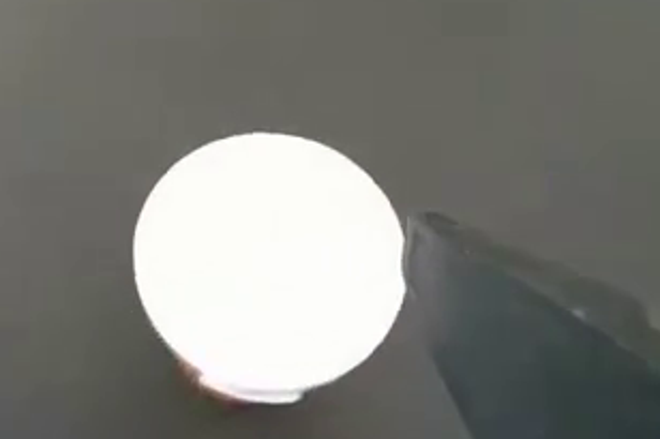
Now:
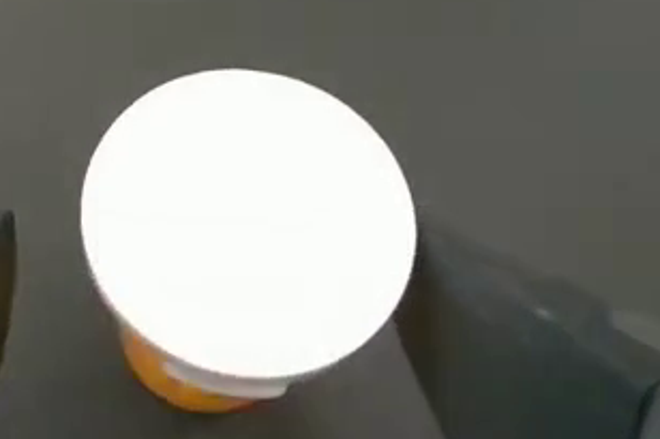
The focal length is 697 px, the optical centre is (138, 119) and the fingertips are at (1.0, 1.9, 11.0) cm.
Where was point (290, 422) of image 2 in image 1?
[312, 423]
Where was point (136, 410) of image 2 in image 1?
[177, 411]
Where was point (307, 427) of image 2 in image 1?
[329, 428]
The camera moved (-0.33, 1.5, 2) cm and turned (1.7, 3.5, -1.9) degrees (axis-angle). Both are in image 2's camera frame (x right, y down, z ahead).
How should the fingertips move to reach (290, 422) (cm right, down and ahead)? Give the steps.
Same point in image 1: (312, 423)
Lens distortion: small
Without the rotation = (312, 423) rotated by (-1.7, -3.5, 1.9) degrees = (259, 449)
Shift in x = 259 - 290 = -31 px
Pixels from centre = 259 - 138 = 121 px
Depth = (focal length * move right - pixels from centre * move ahead) / shift = (697 * (-0.33) - 121 * 2) / (-31) = (-230.01 - 242) / (-31) = -472.01 / (-31) = 15.2 cm
Right of the camera = (x - centre x) * depth / focal length = (290 - 138) * 15.2 / 697 = 3.3 cm
Down from the camera = (y - centre y) * depth / focal length = (422 - 119) * 15.2 / 697 = 6.6 cm
Offset = (right, down, depth) - fingertips = (3.3, 6.6, 15.2) - (1.0, 1.9, 11.0) = (2.3, 4.7, 4.2) cm
Would closing now pinch that exact spot? no
